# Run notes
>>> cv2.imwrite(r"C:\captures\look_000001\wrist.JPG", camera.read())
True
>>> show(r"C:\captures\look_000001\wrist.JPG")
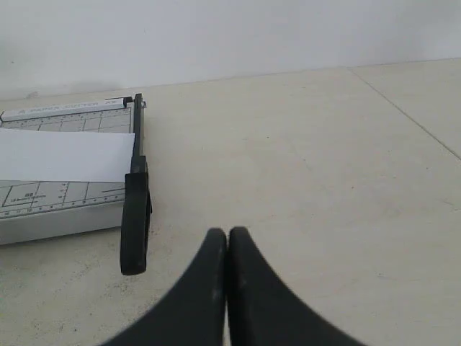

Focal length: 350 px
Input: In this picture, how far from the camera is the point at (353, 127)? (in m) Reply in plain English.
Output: 0.513 m from the camera.
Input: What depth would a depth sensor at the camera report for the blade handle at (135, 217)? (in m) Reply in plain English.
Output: Depth: 0.279 m.
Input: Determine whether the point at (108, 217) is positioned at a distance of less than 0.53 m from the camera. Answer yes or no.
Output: yes
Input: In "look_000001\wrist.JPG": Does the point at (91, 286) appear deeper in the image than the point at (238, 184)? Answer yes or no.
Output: no
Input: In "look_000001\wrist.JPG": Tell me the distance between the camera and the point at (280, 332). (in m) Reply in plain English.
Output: 0.063 m or so.
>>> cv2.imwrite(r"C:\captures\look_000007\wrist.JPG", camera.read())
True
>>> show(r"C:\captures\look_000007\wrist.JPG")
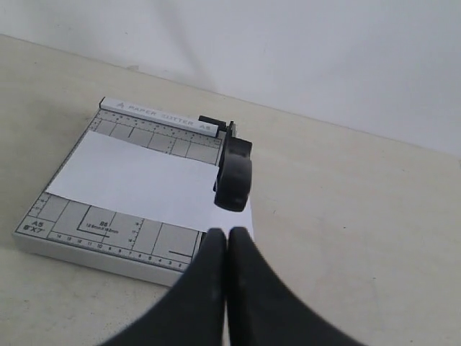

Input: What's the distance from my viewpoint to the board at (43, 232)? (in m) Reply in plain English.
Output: Maybe 0.346 m.
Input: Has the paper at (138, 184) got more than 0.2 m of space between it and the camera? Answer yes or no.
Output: yes
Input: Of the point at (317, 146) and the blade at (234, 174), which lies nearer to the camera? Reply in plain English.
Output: It looks like the blade at (234, 174) is nearer.
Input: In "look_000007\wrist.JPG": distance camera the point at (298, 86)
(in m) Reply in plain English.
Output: Its depth is about 0.589 m.
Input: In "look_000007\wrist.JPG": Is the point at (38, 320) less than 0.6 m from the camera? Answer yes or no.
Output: yes
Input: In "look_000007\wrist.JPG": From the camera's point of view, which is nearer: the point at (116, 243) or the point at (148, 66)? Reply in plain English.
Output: The point at (116, 243) is closer to the camera.
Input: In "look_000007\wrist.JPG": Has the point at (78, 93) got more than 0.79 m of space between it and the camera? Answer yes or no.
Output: no
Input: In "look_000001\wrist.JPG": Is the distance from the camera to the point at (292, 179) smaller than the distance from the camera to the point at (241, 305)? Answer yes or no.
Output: no
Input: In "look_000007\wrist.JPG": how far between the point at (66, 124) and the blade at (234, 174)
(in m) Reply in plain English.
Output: Estimated: 0.385 m.
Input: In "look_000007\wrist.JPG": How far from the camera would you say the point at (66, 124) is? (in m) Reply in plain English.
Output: 0.505 m, roughly.
